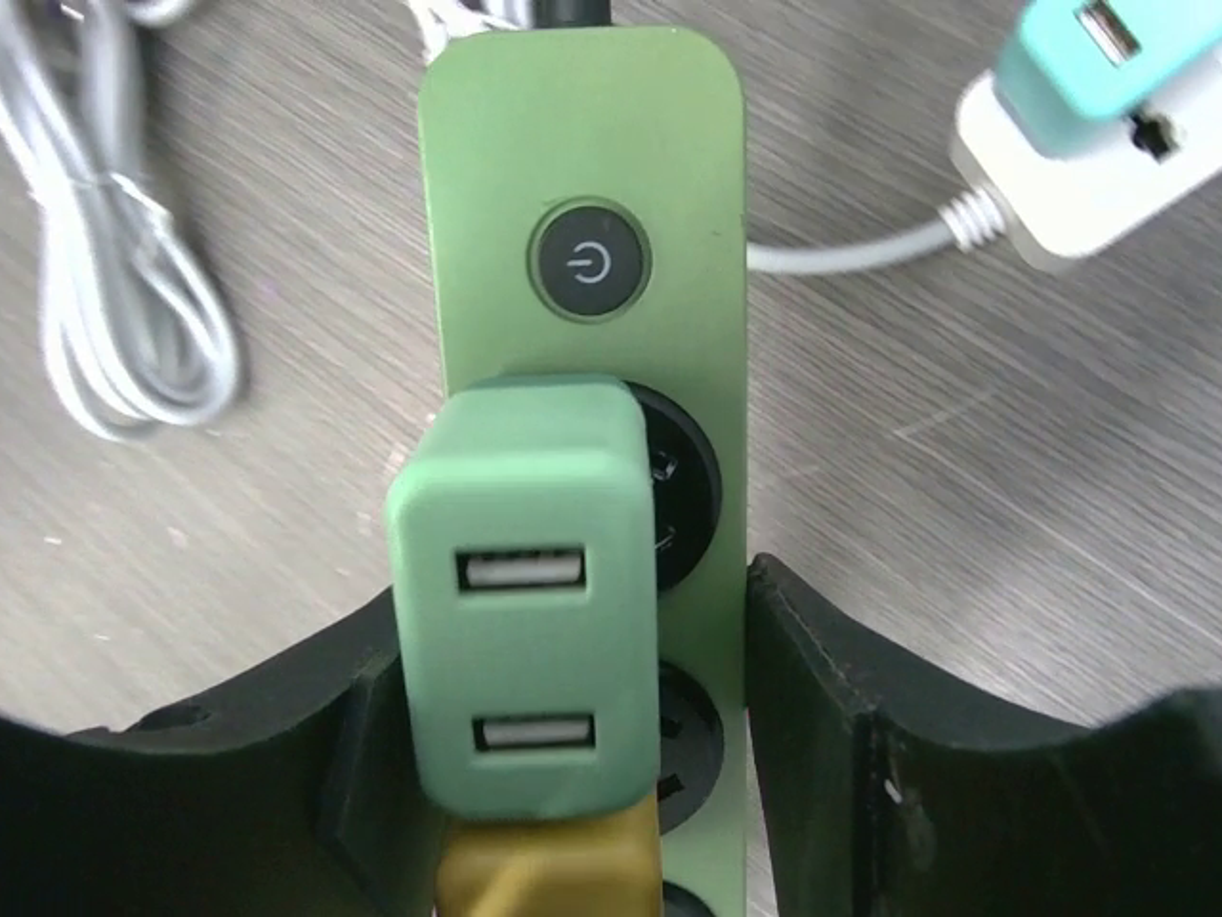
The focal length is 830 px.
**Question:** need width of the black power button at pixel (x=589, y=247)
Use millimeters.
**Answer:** Approx. 15 millimeters

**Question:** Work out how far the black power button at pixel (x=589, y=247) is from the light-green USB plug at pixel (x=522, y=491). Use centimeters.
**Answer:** Approx. 4.5 centimeters

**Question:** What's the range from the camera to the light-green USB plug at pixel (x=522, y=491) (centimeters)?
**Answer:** Approx. 8.8 centimeters

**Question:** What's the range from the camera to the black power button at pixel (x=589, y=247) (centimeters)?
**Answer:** Approx. 11.7 centimeters

